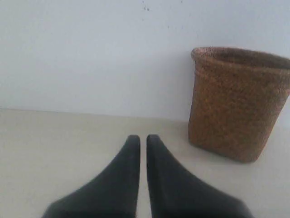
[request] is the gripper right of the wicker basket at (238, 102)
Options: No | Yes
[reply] No
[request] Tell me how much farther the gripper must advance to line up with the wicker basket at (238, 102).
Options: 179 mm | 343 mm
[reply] 343 mm
